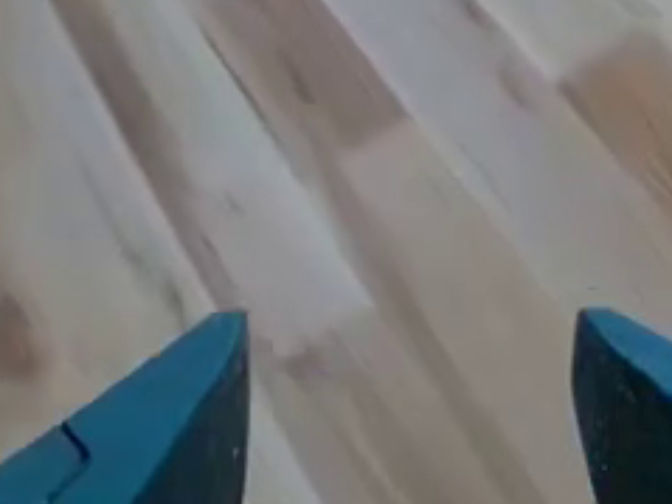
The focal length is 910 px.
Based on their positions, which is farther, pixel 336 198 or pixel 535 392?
pixel 336 198

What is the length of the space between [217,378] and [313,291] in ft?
0.668

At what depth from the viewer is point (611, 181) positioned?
0.284m

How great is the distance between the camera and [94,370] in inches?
11.64

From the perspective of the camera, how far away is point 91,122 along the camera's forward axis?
1.094ft

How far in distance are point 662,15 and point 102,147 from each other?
0.200 metres

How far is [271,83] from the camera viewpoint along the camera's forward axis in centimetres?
32.4

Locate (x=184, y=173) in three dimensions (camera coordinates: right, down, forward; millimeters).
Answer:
(-53, -28, 318)

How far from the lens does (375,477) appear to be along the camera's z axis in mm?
266

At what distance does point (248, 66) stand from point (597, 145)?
0.126 m

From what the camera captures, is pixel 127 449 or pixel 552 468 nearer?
pixel 127 449

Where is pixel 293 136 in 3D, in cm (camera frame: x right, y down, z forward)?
(-1.4, -4.0, 31.4)

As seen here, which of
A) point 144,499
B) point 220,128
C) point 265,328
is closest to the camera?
point 144,499

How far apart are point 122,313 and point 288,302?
0.183ft

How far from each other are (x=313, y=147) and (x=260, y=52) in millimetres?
47

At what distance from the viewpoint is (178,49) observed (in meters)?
0.339

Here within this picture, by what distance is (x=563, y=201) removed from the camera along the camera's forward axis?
11.22 inches

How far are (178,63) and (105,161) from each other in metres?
0.046

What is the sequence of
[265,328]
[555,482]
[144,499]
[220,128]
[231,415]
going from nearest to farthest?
[144,499] < [231,415] < [555,482] < [265,328] < [220,128]

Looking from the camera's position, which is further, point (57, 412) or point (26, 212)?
point (26, 212)

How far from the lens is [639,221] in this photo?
0.278 m

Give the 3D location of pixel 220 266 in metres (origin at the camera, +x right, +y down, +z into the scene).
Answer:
(-0.038, 0.004, 0.301)

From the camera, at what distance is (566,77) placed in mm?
301
